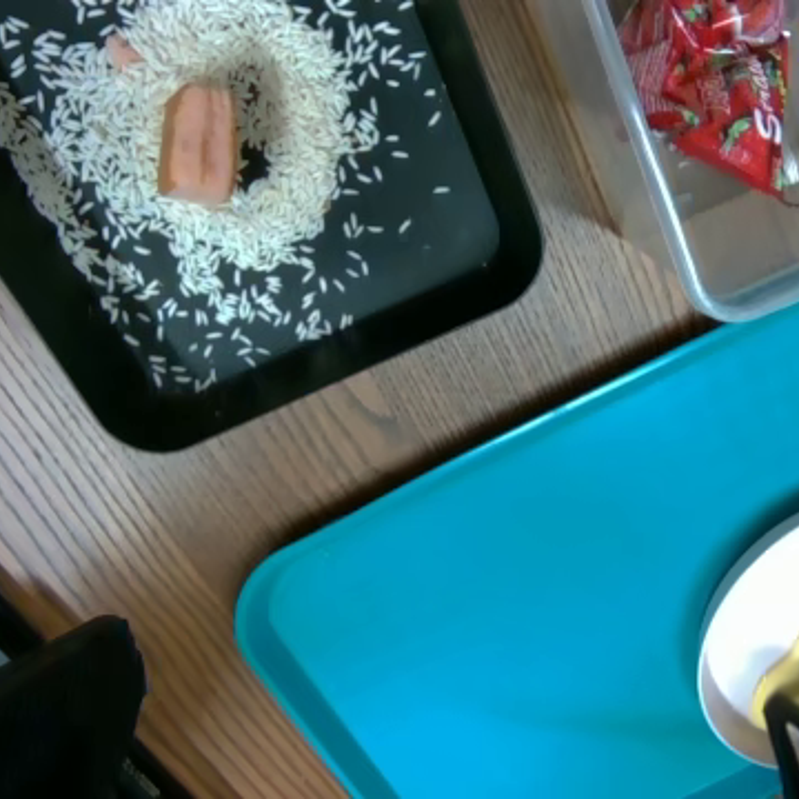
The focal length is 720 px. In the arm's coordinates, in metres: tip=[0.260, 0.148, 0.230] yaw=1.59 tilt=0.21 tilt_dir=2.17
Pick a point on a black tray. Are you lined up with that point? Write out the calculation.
Black tray: at (429, 289)
Where the gripper would land: (390, 299)
Gap right in the picture ≈ 0.017 m
Gap up in the picture ≈ 0.004 m
Picture right, in the arm's axes = (cos(yaw), sin(yaw)) = (cos(1.59), sin(1.59)) = (-0.019, 1.000)
Picture up, in the arm's axes = (-sin(yaw), cos(yaw)) = (-1.000, -0.019)
Move = gap right · picture right + gap up · picture up = 0.017 · (-0.019, 1.000) + 0.004 · (-1.000, -0.019) = (-0.004, 0.017) m
Goal = tip + move = (0.260, 0.148) + (-0.004, 0.017) = (0.256, 0.165) m
Distance to move = √((-0.004)² + 0.017²) = 0.017 m
Lined up (within 0.02 m)? 0.017 < 0.02, so yes
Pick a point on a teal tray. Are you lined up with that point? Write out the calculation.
Teal tray: at (469, 629)
Where the gripper would land: (390, 299)
Gap right in the picture ≈ 0.035 m
Gap up in the picture ≈ -0.178 m
Picture right, in the arm's axes = (cos(yaw), sin(yaw)) = (cos(1.59), sin(1.59)) = (-0.019, 1.000)
Picture up, in the arm's axes = (-sin(yaw), cos(yaw)) = (-1.000, -0.019)
Move = gap right · picture right + gap up · picture up = 0.035 · (-0.019, 1.000) + (-0.178) · (-1.000, -0.019) = (0.177, 0.038) m
Goal = tip + move = (0.260, 0.148) + (0.177, 0.038) = (0.437, 0.186) m
Distance to move = √(0.177² + 0.038²) = 0.181 m
Lined up (within 0.02 m)? 0.181 ≥ 0.02, so no
